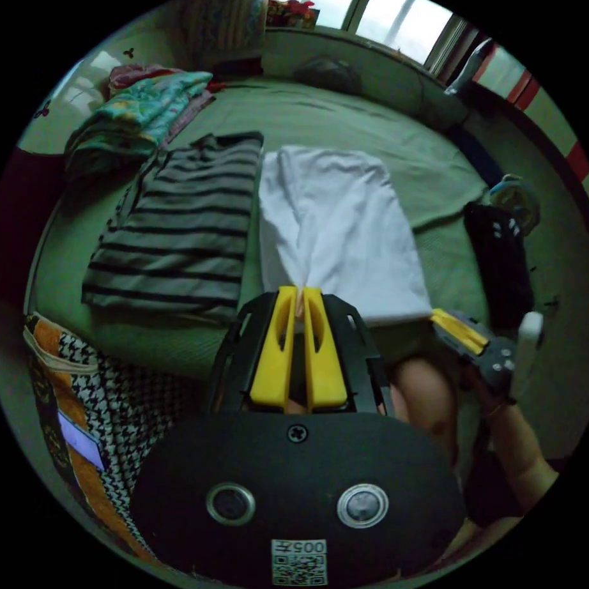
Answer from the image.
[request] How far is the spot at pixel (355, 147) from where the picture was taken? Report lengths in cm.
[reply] 43.7
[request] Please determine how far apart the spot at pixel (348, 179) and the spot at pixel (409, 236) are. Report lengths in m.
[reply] 0.192
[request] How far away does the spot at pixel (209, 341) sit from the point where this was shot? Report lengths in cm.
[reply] 26.4
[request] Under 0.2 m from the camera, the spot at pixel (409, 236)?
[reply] No.
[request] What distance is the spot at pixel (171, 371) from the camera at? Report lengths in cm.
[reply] 27.2
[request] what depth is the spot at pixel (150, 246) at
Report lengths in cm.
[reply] 24.3
